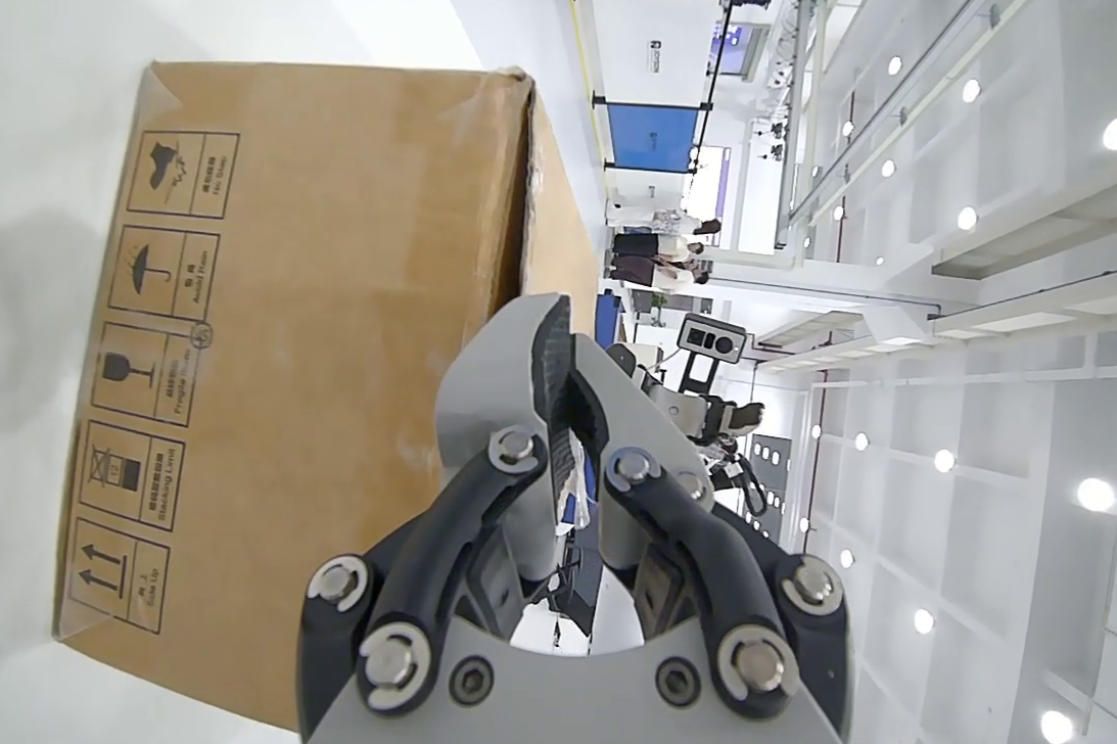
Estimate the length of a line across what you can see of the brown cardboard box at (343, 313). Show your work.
Real size ≈ 23.0 cm
Edge pixels: (274, 723), (385, 69)
Apparent size = √((385 − 274)² + (723 − 69)²) = 663 px
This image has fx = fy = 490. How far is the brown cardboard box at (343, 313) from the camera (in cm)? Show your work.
Depth = focal length × real size ÷ apparent size = 490 × 23.0 ÷ 663 = 17.0 cm
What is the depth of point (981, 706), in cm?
415.2
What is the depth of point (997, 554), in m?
4.382
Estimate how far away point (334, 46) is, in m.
0.294
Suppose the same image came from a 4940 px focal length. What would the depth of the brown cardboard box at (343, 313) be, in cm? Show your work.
Depth = focal length × real size ÷ apparent size = 4940 × 23.0 ÷ 663 = 171.4 cm
